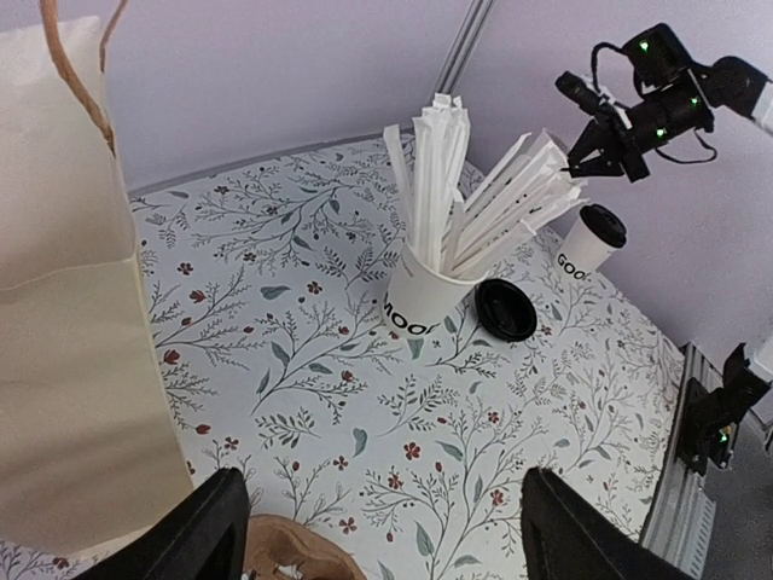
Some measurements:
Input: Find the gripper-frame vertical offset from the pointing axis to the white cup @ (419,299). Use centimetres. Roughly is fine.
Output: down 9 centimetres
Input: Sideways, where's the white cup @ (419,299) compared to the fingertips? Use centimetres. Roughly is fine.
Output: right 3 centimetres
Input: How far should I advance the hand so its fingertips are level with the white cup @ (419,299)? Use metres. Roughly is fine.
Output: 0.28 metres
